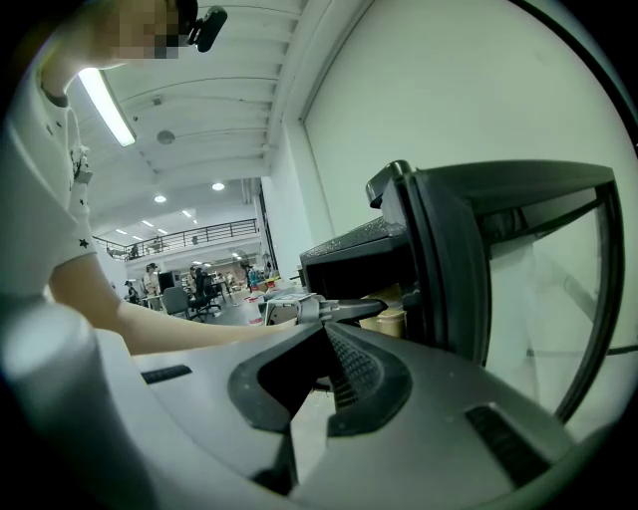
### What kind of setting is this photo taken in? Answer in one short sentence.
It is a large, bright indoor workspace with white walls and a high ceiling.

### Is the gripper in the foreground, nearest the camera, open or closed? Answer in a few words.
Open, at least partly

### Compute the depth of the spot at (391,318) in camera coordinates. Measure in inches. Round it. Format: JSON
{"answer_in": 8}

### Estimate depth: the point at (441,152). Measure in inches. Round it. Format: JSON
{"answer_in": 18}

### I'm checking: the spot at (349,264) further than 7.5 inches from the camera? Format: JSON
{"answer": true}

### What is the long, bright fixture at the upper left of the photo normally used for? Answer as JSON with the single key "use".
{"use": "lighting a room"}

